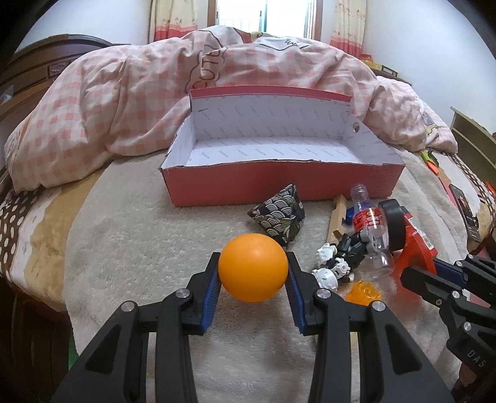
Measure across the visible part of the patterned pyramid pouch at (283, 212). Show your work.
Physical size ≈ 3.6 cm
Edge pixels: (269, 198), (299, 229)
Size in the image = √((299 - 269)² + (229 - 198)²) = 43 px
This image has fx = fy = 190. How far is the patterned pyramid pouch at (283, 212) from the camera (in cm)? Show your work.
Distance from the camera = focal length × physical size / size in the image = 190 × 3.6 / 43 = 15.9 cm
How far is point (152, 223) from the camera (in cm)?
17.3
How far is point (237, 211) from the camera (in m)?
0.189
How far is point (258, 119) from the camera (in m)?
0.291
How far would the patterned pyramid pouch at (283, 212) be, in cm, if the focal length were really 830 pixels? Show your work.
Distance from the camera = focal length × physical size / size in the image = 830 × 3.6 / 43 = 69.5 cm
